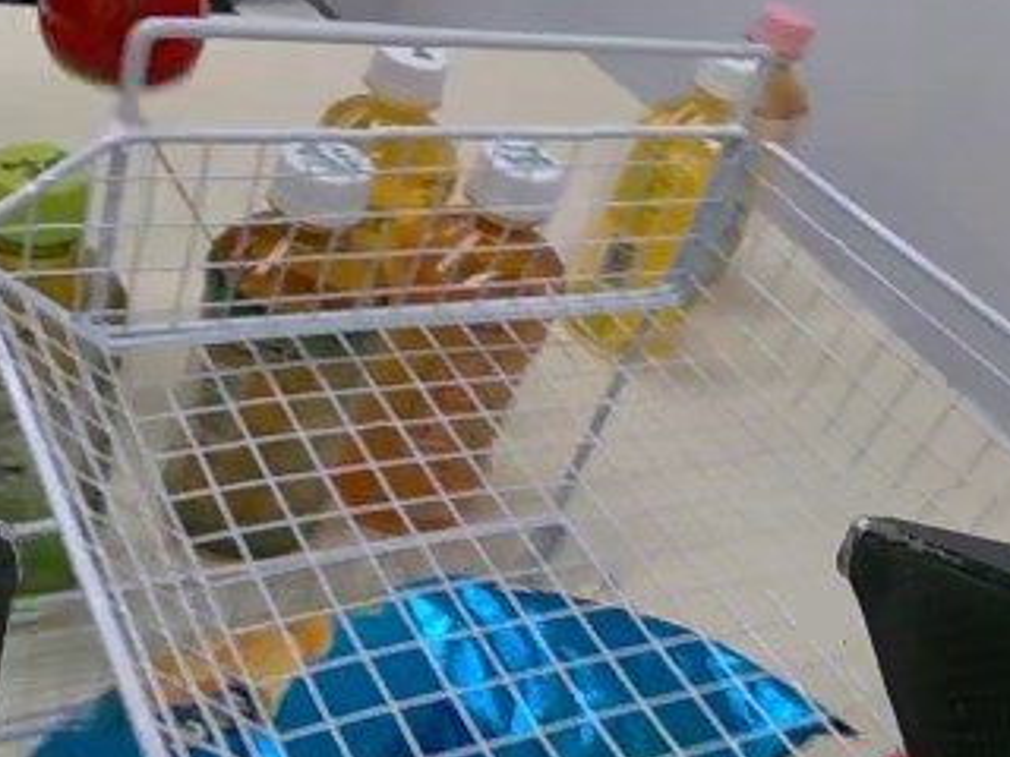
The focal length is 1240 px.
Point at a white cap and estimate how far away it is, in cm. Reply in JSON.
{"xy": [323, 178], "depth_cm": 35.4}
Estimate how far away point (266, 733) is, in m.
0.251
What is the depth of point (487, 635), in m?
0.295
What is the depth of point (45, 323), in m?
0.270
